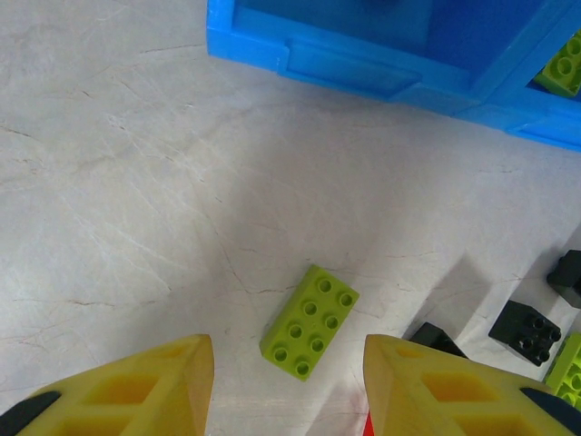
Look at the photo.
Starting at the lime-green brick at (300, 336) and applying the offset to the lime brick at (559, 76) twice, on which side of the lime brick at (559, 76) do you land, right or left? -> right
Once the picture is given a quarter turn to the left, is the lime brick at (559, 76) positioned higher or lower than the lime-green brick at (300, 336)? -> higher
